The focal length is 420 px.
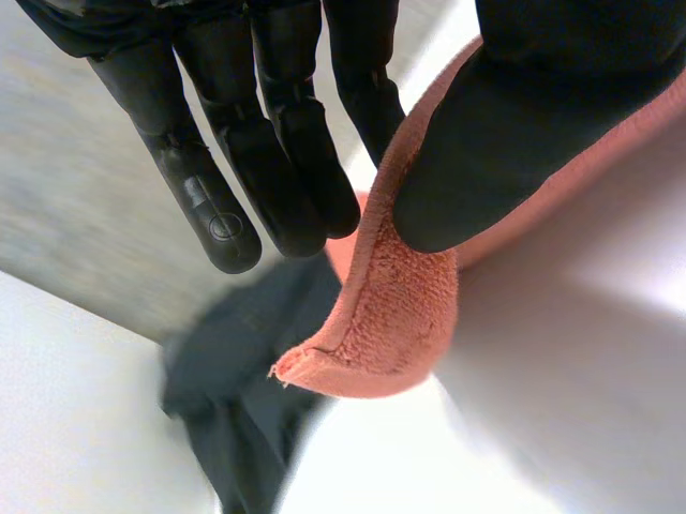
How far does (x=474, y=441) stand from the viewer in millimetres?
213

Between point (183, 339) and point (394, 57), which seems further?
point (394, 57)

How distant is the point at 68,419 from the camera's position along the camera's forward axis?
0.448 metres

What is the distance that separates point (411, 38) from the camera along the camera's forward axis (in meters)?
0.691

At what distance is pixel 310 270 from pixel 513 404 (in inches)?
11.65

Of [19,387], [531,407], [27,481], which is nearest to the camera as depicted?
[531,407]

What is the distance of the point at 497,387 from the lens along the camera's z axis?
0.714 ft

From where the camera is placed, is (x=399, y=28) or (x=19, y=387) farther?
(x=399, y=28)

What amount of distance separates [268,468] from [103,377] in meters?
0.312

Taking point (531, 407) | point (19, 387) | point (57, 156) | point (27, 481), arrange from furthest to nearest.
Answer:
point (57, 156), point (19, 387), point (27, 481), point (531, 407)

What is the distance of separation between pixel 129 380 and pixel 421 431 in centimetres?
46.1

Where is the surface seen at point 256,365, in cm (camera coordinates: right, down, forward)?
(-9.2, 11.0, 44.1)

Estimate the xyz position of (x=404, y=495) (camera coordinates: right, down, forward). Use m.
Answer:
(0.034, 0.131, 0.232)

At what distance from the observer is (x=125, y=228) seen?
0.642m

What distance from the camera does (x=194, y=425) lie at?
0.489 m

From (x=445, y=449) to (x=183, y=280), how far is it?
0.561 metres

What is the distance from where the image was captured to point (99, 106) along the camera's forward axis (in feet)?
1.956

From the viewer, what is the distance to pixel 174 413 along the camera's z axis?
46.3cm

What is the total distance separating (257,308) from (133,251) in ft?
0.976

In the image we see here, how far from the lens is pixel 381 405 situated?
0.283m

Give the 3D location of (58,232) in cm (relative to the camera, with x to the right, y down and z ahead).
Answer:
(-42.4, -4.1, 62.0)

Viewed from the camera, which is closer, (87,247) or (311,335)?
(311,335)

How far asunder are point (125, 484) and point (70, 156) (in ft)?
1.487
